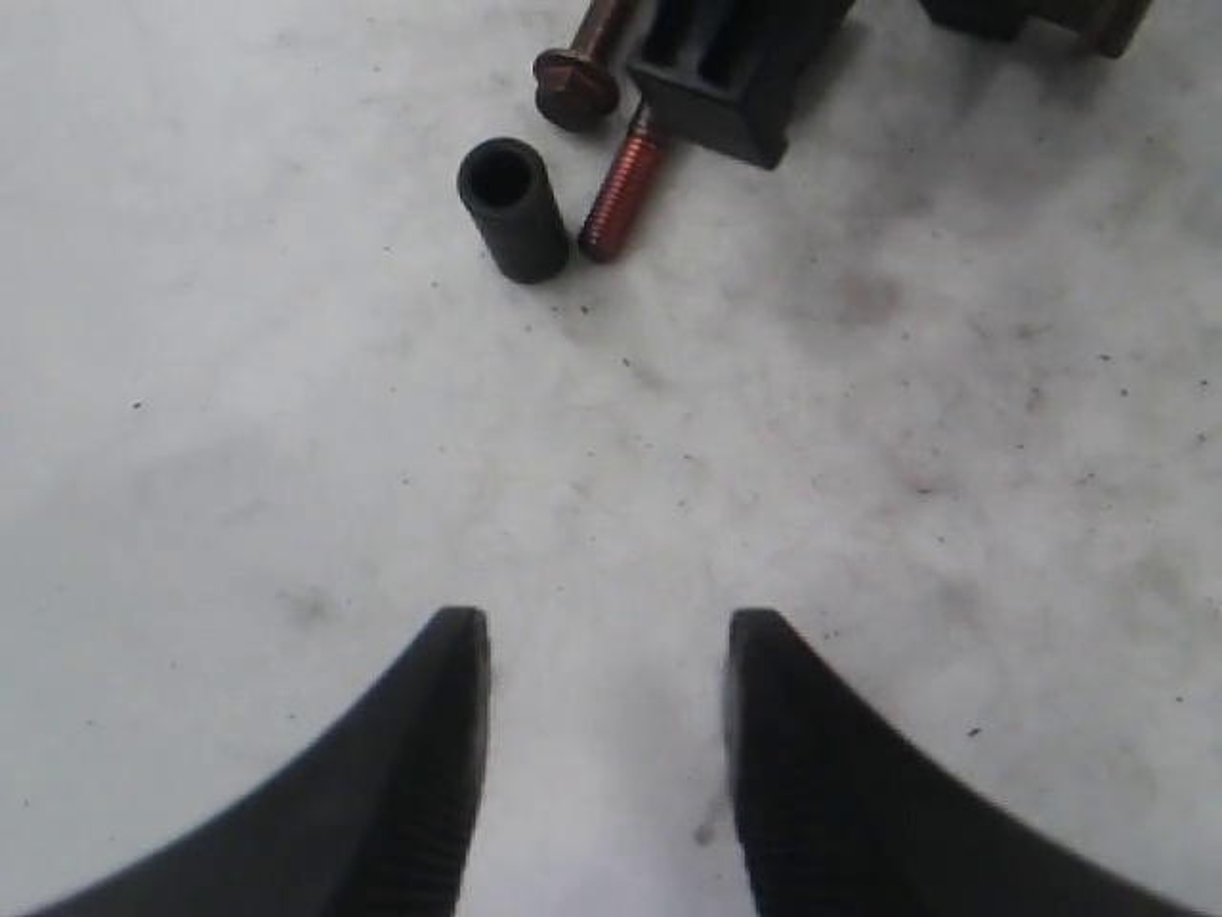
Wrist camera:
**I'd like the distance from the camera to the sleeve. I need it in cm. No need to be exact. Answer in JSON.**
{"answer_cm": 18}

